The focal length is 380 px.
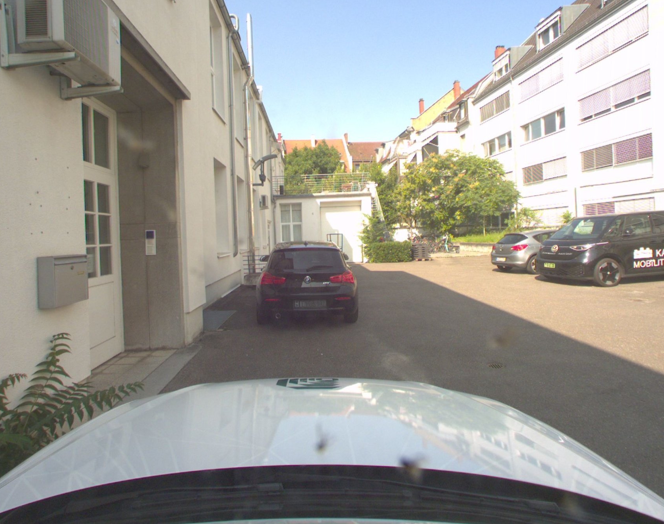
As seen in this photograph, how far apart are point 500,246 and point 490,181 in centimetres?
1396

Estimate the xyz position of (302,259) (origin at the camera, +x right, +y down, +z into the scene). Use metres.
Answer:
(-0.51, -0.06, 6.29)

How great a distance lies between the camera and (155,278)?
5075 mm

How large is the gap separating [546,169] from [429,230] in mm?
10073

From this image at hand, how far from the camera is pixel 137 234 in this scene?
497 cm

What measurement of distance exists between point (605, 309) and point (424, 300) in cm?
324

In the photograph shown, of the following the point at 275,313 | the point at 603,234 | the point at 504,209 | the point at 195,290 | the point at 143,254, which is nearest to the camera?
the point at 143,254

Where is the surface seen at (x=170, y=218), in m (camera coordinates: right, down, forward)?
(-2.25, -0.59, 5.06)

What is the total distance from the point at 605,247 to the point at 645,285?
56.5 inches

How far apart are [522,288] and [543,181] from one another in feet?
65.3

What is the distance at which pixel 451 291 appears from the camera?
33.0 ft

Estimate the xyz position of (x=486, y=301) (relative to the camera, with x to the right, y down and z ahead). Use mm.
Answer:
(3259, 813, 8516)

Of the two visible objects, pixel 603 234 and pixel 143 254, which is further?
pixel 603 234

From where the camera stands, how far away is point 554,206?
84.6ft

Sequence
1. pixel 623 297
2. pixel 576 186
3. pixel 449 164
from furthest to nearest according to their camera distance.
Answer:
pixel 449 164
pixel 576 186
pixel 623 297

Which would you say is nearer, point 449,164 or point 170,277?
point 170,277

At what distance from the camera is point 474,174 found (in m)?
28.6

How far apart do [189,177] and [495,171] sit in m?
27.3

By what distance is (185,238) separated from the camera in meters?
5.20

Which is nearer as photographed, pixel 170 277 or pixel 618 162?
pixel 170 277

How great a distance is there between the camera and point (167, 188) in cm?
499

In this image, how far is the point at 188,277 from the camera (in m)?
5.25

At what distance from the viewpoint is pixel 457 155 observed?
29.5 metres
